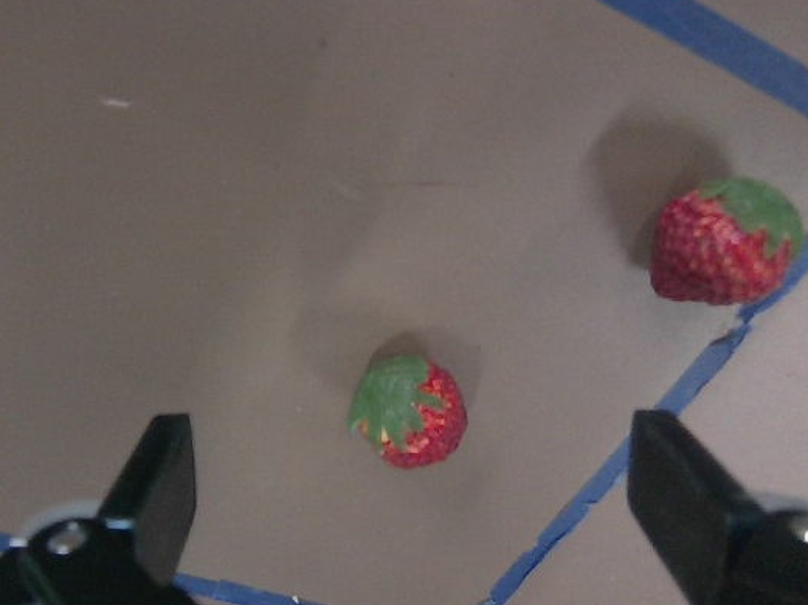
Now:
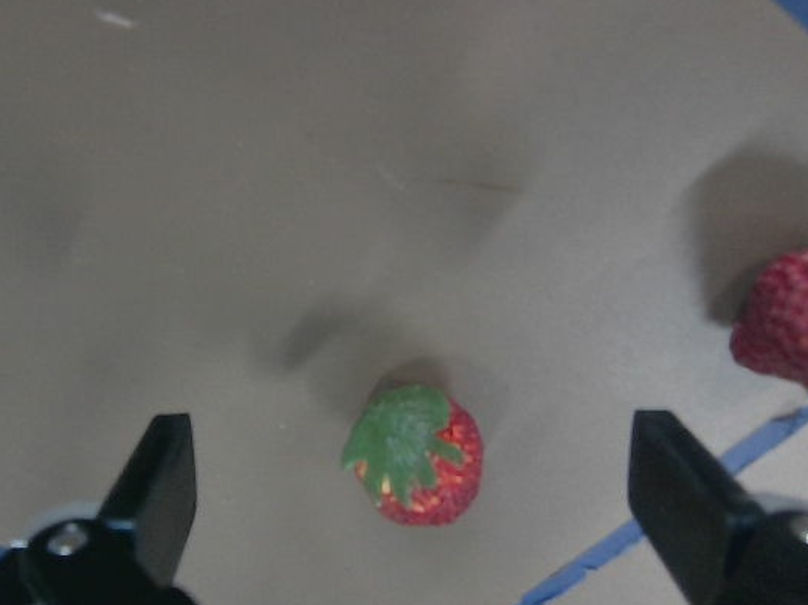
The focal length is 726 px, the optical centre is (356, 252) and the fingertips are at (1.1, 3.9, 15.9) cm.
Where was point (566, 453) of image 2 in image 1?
[543, 399]
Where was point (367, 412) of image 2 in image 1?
[363, 381]
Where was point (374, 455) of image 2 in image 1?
[371, 412]
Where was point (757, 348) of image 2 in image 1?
[665, 278]
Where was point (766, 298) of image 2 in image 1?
[662, 236]
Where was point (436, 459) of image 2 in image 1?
[421, 407]
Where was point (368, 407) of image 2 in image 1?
[364, 377]
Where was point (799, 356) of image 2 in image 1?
[692, 277]
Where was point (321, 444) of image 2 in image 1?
[327, 413]
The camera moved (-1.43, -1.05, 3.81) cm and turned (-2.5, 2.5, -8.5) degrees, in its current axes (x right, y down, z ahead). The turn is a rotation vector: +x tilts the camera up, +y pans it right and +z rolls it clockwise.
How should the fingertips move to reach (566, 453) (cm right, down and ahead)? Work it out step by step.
Same point in image 1: (543, 399)
Lens distortion: small
With the camera's turn undone = (543, 399) rotated by (2.5, -2.5, 8.5) degrees = (487, 388)
Parallax in x = 487 - 566 = -79 px
Pixels from centre = 487 - 356 = 131 px
Depth = (focal length * move right - pixels from centre * move ahead) / parallax = (726 * (-1.43) - 131 * 3.81) / (-79) = (-1038.18 - 499.11) / (-79) = -1537.29 / (-79) = 19.5 cm
Right of the camera = (x - centre x) * depth / focal length = (566 - 356) * 19.5 / 726 = 5.6 cm
Down from the camera = (y - centre y) * depth / focal length = (453 - 252) * 19.5 / 726 = 5.4 cm
Offset = (right, down, depth) - fingertips = (5.6, 5.4, 19.5) - (1.1, 3.9, 15.9) = (4.5, 1.5, 3.6) cm
Would closing now pinch that exact spot? no
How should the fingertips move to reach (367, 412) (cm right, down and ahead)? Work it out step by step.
Same point in image 1: (363, 381)
Lens distortion: small
With the camera's turn undone = (363, 381) rotated by (2.5, -2.5, 8.5) degrees = (315, 346)
Parallax in y = 346 - 412 = -66 px
Pixels from centre = 346 - 252 = 94 px
Depth = (focal length * move down - pixels from centre * move ahead) / parallax = (726 * (-1.05) - 94 * 3.81) / (-66) = (-762.3 - 358.14) / (-66) = -1120.44 / (-66) = 17.0 cm
Right of the camera = (x - centre x) * depth / focal length = (367 - 356) * 17.0 / 726 = 0.3 cm
Down from the camera = (y - centre y) * depth / focal length = (412 - 252) * 17.0 / 726 = 3.7 cm
Offset = (right, down, depth) - fingertips = (0.3, 3.7, 17.0) - (1.1, 3.9, 15.9) = (-0.8, -0.2, 1.1) cm
Would closing now pinch that exact spot? maybe
